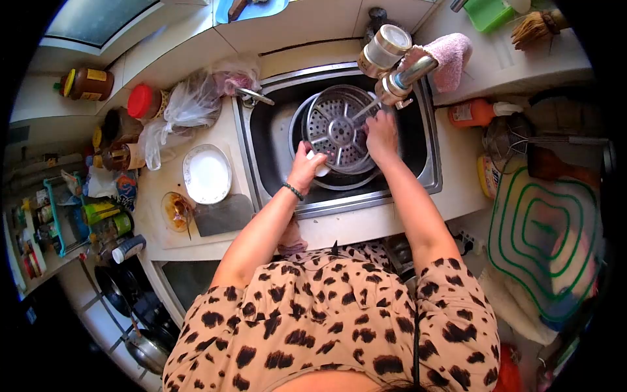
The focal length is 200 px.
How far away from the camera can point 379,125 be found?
44.3 cm

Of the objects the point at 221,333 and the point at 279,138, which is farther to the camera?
the point at 279,138

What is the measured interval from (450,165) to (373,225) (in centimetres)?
29.5

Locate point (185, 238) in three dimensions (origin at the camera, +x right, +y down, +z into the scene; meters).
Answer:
(-0.419, 0.158, 0.567)

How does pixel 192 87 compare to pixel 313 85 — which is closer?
pixel 192 87

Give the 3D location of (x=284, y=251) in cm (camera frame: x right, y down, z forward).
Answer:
(-7.2, 16.8, 54.1)

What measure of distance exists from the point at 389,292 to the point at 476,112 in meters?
0.438

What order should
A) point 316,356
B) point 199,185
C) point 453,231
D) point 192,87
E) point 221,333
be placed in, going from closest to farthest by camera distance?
point 316,356 < point 221,333 < point 192,87 < point 199,185 < point 453,231

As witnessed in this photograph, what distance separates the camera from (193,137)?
49.2 centimetres

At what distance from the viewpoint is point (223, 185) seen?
1.624 ft

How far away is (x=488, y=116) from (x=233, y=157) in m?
0.662

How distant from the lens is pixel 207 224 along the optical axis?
1.806ft

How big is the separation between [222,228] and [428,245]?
52.6cm

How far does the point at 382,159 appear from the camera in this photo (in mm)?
426

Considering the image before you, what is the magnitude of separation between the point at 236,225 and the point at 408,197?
17.55 inches

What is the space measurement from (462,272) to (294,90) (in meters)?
0.696

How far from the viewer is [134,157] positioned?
437 millimetres

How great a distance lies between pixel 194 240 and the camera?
0.563 meters

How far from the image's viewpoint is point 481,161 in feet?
1.460

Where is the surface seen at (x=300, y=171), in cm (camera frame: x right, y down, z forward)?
(-2.0, -3.9, 40.3)

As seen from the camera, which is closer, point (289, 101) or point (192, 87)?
point (192, 87)

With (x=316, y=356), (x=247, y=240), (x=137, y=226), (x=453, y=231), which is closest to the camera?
(x=316, y=356)

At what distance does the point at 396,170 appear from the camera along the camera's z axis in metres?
0.398
